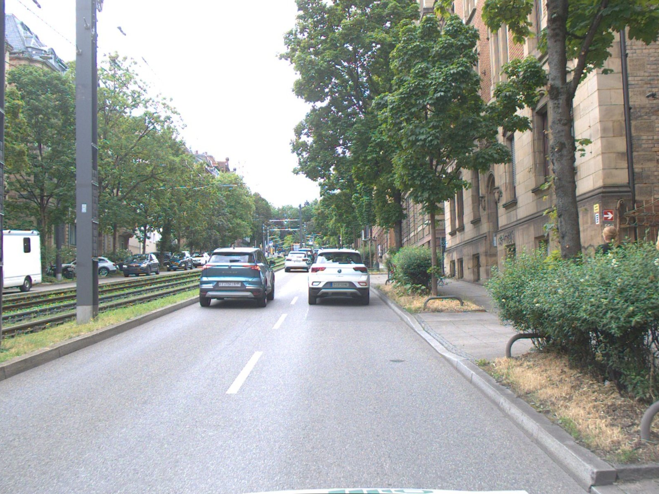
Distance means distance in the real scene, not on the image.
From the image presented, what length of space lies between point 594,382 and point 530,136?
12513 millimetres

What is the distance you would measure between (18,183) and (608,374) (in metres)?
42.1

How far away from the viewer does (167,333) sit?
12.8 m

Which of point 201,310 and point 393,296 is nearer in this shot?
point 201,310

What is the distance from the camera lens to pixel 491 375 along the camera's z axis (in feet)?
24.5

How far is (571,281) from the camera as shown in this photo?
5611 mm

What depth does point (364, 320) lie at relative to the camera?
14986mm

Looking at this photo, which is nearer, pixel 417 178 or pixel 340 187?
pixel 417 178

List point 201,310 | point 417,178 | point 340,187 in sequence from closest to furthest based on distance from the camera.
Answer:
1. point 417,178
2. point 201,310
3. point 340,187

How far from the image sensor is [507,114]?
1634cm

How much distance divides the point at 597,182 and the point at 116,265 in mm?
47054

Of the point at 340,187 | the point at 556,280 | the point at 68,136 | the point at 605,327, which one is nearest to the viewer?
the point at 605,327

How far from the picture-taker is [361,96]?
2454 centimetres

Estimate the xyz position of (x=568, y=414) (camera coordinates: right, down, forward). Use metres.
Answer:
(1.95, 1.30, 5.39)

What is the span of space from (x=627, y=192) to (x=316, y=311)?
8.01 meters

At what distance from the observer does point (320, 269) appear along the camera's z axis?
1825 cm

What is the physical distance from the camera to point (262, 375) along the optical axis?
835cm

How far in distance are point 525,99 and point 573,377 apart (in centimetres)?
1095

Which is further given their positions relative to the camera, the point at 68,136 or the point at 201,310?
the point at 68,136

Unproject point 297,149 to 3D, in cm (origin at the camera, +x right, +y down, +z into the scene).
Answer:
(-118, -350, 2501)

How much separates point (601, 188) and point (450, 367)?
6.37m

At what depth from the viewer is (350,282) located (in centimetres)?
1811

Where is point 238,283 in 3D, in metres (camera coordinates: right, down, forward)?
(-2.29, 0.87, 16.90)
